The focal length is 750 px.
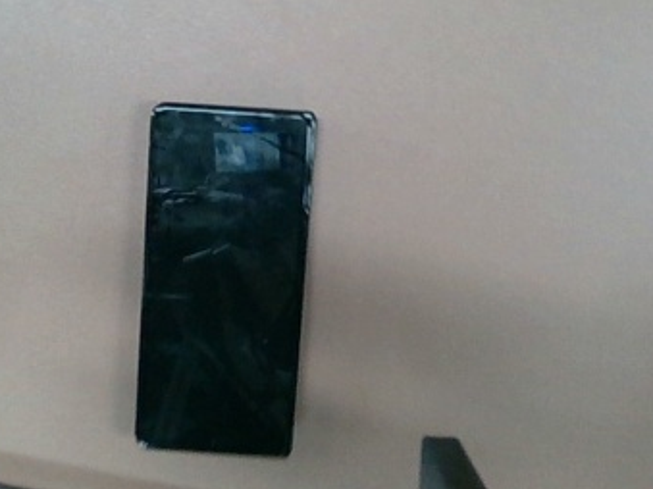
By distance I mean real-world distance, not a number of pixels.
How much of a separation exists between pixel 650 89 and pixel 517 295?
0.110 m

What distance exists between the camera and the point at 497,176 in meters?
0.342

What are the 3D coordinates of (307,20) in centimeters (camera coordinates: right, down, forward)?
(-0.9, -9.8, 31.9)

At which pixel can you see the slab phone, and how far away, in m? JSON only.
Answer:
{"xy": [226, 278], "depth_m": 0.328}

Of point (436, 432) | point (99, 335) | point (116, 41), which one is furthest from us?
point (436, 432)

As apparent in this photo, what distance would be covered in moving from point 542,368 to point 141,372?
0.185 m

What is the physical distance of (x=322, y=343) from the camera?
0.350m

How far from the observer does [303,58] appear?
0.322 m

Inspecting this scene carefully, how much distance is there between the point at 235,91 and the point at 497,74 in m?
0.116

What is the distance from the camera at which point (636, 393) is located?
0.371 metres

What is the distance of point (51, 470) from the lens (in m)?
0.348

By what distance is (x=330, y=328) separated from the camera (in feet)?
1.145

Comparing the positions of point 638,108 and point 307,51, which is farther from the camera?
point 638,108

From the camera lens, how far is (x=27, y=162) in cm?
31.8

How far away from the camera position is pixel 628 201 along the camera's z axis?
0.351 m

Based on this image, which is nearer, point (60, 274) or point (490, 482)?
point (60, 274)

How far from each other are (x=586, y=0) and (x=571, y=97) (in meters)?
0.042

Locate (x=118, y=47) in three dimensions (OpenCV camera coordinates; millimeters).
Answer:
(-91, -86, 312)
